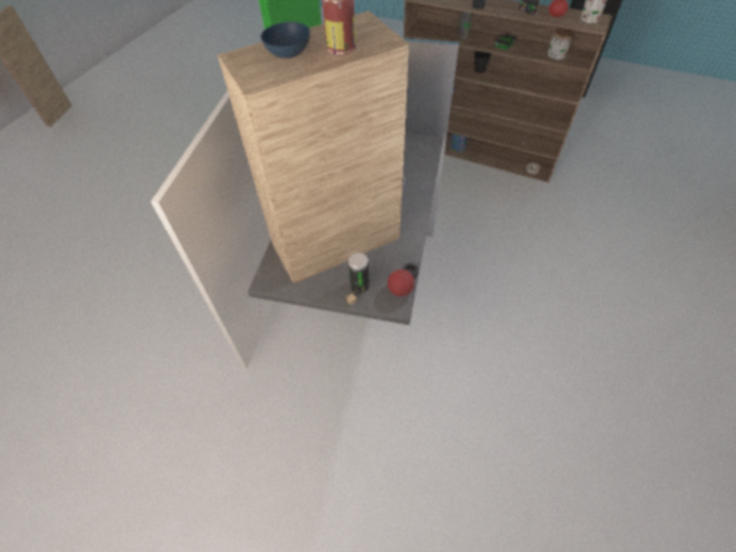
(1) Camera distance of the jar at pixel column 359, row 272?
Solution: About 1.35 m
(2) Could you estimate how far the bowl at pixel column 284, row 38 is from the camera?
Solution: About 1.03 m
(3) I need to know: is the point at column 328, row 174 nearer the camera than the can at pixel column 339, row 19 is? Return a boolean.
Solution: False
(4) hey which is further back, the point at column 274, row 2 or the point at column 440, row 28
Solution: The point at column 440, row 28
(5) Can you measure the can at pixel column 339, row 19 to the jar at pixel column 359, row 272?
Solution: About 0.66 m
(6) So how far away from us is the point at column 175, row 538 in this picture?
Solution: About 1.63 m
(7) How much distance separates the camera from the point at column 704, row 246?
Solution: About 2.31 m
(8) So how far away from us is the point at column 411, row 19 in this picture?
Solution: About 2.29 m
